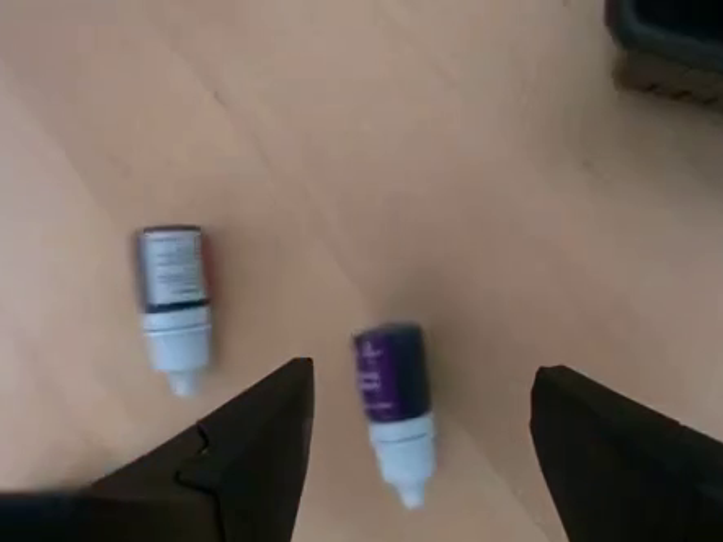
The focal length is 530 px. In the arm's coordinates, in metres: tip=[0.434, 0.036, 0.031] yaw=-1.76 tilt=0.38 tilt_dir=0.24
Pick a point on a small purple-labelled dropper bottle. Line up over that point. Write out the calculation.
Small purple-labelled dropper bottle: pixel (394, 397)
Where the gripper would land: (437, 353)
Error right in the image ≈ -0.010 m
Error up in the image ≈ -0.010 m
Image right, in the arm's axes = (cos(yaw), sin(yaw)) = (cos(-1.76), sin(-1.76)) = (-0.188, -0.982)
Image up, in the arm's axes = (-sin(yaw), cos(yaw)) = (0.982, -0.188)
Move = error right · image right + error up · image up = -0.010 · (-0.188, -0.982) + (-0.010) · (0.982, -0.188) = (-0.008, 0.012) m
Target = tip + move = (0.434, 0.036) + (-0.008, 0.012) = (0.426, 0.048) m
Distance to move = √((-0.008)² + 0.012²) = 0.014 m
Lined up to begin with (within 0.02 m)? 0.014 < 0.02, so yes
